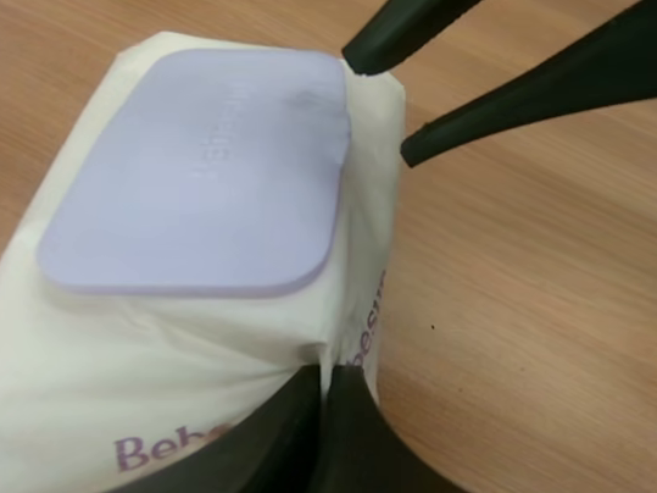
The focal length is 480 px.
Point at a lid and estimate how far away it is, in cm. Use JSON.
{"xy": [202, 176], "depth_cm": 12.7}
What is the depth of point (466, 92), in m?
0.322
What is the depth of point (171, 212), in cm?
11.8
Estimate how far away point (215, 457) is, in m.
0.073
